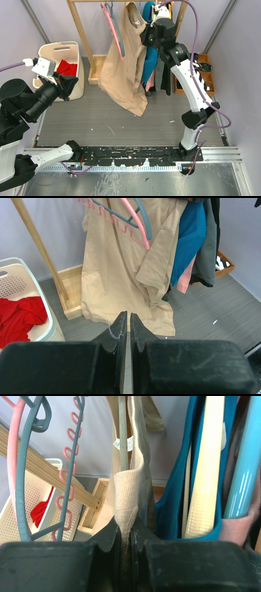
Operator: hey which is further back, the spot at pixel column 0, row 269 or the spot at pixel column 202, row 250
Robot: Farther: the spot at pixel column 0, row 269
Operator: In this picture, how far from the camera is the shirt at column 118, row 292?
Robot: Looks like 663mm.
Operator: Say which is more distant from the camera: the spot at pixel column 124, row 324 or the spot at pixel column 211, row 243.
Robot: The spot at pixel column 211, row 243.
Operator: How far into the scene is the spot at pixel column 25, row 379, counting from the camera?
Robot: 30mm, roughly.
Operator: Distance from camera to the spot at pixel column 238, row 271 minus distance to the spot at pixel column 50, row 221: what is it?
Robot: The gap is 239mm.
